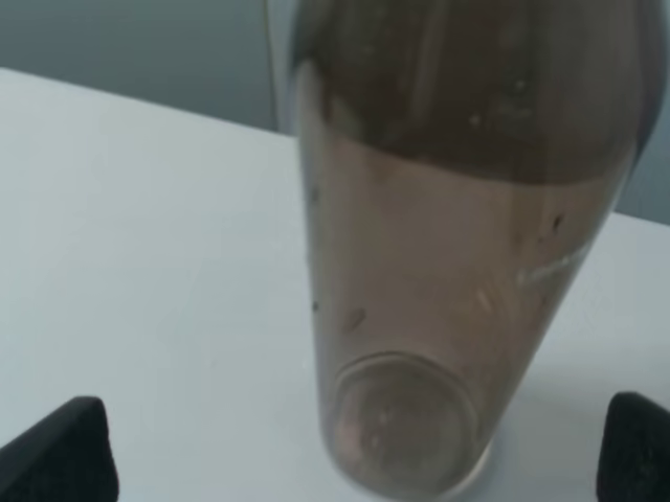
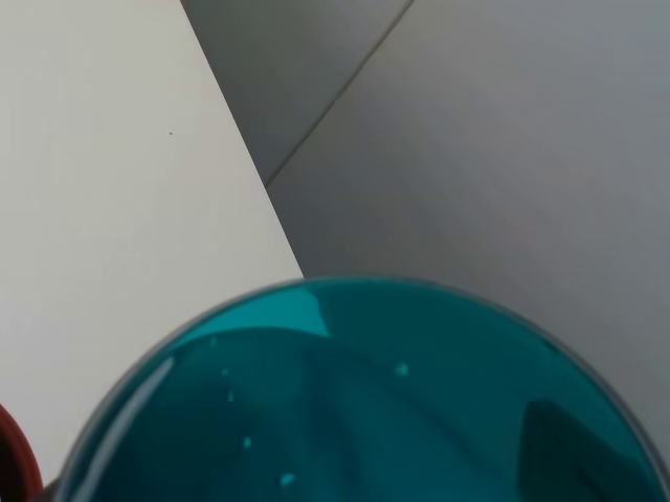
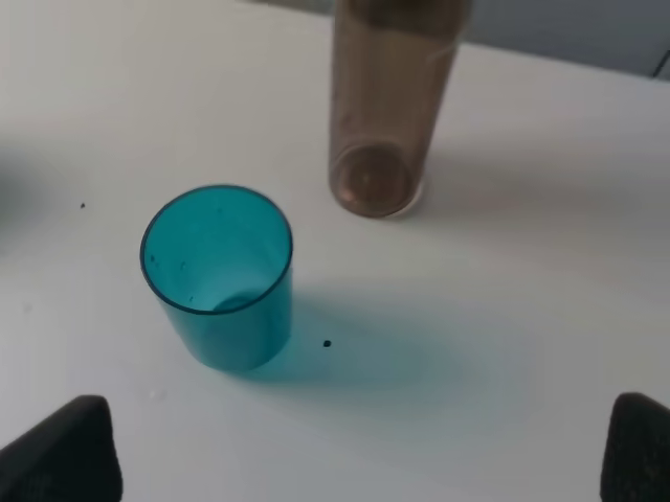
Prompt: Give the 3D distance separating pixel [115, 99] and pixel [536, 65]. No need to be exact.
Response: 13 inches

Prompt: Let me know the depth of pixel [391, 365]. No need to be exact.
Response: 15 inches

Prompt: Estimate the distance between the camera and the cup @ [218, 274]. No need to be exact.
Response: 15 inches

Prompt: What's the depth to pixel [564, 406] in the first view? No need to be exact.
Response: 10 inches

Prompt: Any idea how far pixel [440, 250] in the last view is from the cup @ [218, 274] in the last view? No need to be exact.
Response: 6 inches

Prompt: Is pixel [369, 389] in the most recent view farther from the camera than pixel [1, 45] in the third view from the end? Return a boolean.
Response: false

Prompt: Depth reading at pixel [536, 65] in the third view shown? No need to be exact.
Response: 21 inches

